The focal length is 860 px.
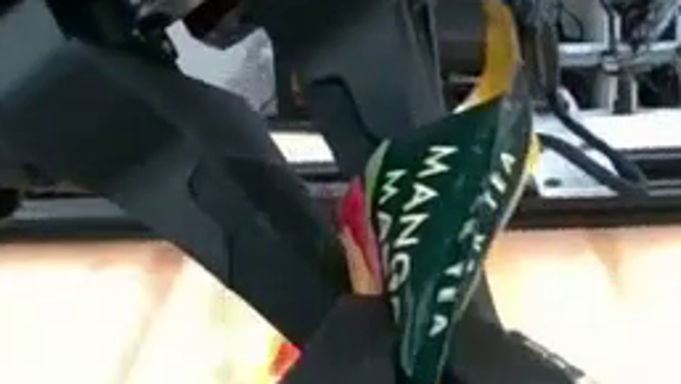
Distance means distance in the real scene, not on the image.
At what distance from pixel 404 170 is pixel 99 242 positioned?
454mm

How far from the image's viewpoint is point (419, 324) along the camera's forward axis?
0.09 meters

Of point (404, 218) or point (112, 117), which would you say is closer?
point (404, 218)

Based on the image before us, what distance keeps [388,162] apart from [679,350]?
331 millimetres

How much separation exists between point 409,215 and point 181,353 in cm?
33.4

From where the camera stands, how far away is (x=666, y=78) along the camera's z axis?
2094 mm

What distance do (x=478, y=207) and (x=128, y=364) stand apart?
0.34 metres

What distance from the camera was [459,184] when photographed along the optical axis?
99mm

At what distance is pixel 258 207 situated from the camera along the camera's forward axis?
0.414ft

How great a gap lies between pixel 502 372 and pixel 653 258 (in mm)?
421

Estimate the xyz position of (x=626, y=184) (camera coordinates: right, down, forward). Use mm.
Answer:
(165, -5, 499)

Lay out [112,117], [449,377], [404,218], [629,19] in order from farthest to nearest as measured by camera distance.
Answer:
[629,19]
[112,117]
[404,218]
[449,377]

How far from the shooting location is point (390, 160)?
0.11 m

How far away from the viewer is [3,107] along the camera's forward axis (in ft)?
0.40

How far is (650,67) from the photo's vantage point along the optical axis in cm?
205.2

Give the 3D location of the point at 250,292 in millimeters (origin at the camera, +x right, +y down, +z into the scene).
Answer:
(-13, 15, 127)

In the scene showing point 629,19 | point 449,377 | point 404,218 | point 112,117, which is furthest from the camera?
point 629,19

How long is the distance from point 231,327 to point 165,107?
1.047ft

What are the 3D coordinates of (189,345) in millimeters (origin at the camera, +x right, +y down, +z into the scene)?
(-75, 75, 421)

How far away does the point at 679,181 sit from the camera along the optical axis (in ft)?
1.68

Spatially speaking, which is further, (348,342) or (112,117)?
(112,117)

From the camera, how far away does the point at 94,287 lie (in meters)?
0.48

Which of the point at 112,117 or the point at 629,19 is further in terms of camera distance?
the point at 629,19
